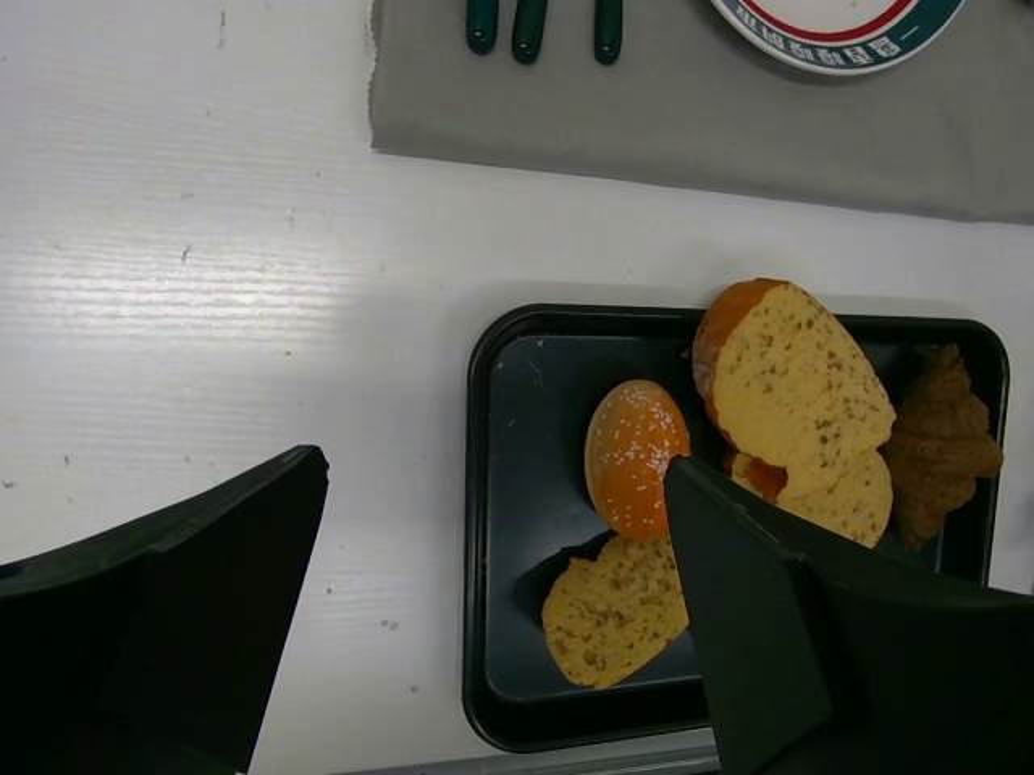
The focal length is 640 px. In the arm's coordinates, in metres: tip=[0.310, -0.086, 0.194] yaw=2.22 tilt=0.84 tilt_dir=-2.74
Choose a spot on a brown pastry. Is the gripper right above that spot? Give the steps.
Brown pastry: at (942, 448)
Going straight down, the gripper lands at: (412, 400)
Offset right in the picture ≈ 0.294 m
Offset up in the picture ≈ -0.029 m
Picture right, in the arm's axes = (cos(yaw), sin(yaw)) = (cos(2.22), sin(2.22)) = (-0.605, 0.797)
Picture up, in the arm's axes = (-sin(yaw), cos(yaw)) = (-0.797, -0.605)
Move = offset right · picture right + offset up · picture up = 0.294 · (-0.605, 0.797) + (-0.029) · (-0.797, -0.605) = (-0.155, 0.252) m
Target = tip + move = (0.310, -0.086) + (-0.155, 0.252) = (0.155, 0.166) m
Length of the move = √((-0.155)² + 0.252²) = 0.296 m
Lined up (within 0.02 m)? 0.296 ≥ 0.02, so no
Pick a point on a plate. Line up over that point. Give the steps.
Plate: at (819, 36)
Going straight down, the gripper lands at: (412, 400)
Offset right in the picture ≈ 0.217 m
Offset up in the picture ≈ 0.197 m
Picture right, in the arm's axes = (cos(yaw), sin(yaw)) = (cos(2.22), sin(2.22)) = (-0.605, 0.797)
Picture up, in the arm's axes = (-sin(yaw), cos(yaw)) = (-0.797, -0.605)
Move = offset right · picture right + offset up · picture up = 0.217 · (-0.605, 0.797) + 0.197 · (-0.797, -0.605) = (-0.288, 0.054) m
Target = tip + move = (0.310, -0.086) + (-0.288, 0.054) = (0.022, -0.032) m
Length of the move = √((-0.288)² + 0.054²) = 0.293 m
Lined up before the move (within 0.02 m)? 0.293 ≥ 0.02, so no
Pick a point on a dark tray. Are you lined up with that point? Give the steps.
Dark tray: at (546, 362)
Going straight down, the gripper lands at: (412, 400)
Offset right in the picture ≈ 0.071 m
Offset up in the picture ≈ 0.019 m
Picture right, in the arm's axes = (cos(yaw), sin(yaw)) = (cos(2.22), sin(2.22)) = (-0.605, 0.797)
Picture up, in the arm's axes = (-sin(yaw), cos(yaw)) = (-0.797, -0.605)
Move = offset right · picture right + offset up · picture up = 0.071 · (-0.605, 0.797) + 0.019 · (-0.797, -0.605) = (-0.058, 0.045) m
Target = tip + move = (0.310, -0.086) + (-0.058, 0.045) = (0.252, -0.041) m
Length of the move = √((-0.058)² + 0.045²) = 0.073 m
Lined up (within 0.02 m)? 0.073 ≥ 0.02, so no
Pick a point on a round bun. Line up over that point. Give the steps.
Round bun: at (637, 428)
Going straight down, the gripper lands at: (412, 400)
Offset right in the picture ≈ 0.106 m
Offset up in the picture ≈ -0.013 m
Picture right, in the arm's axes = (cos(yaw), sin(yaw)) = (cos(2.22), sin(2.22)) = (-0.605, 0.797)
Picture up, in the arm's axes = (-sin(yaw), cos(yaw)) = (-0.797, -0.605)
Move = offset right · picture right + offset up · picture up = 0.106 · (-0.605, 0.797) + (-0.013) · (-0.797, -0.605) = (-0.054, 0.092) m
Target = tip + move = (0.310, -0.086) + (-0.054, 0.092) = (0.256, 0.006) m
Length of the move = √((-0.054)² + 0.092²) = 0.107 m
Lined up before the move (within 0.02 m)? 0.107 ≥ 0.02, so no
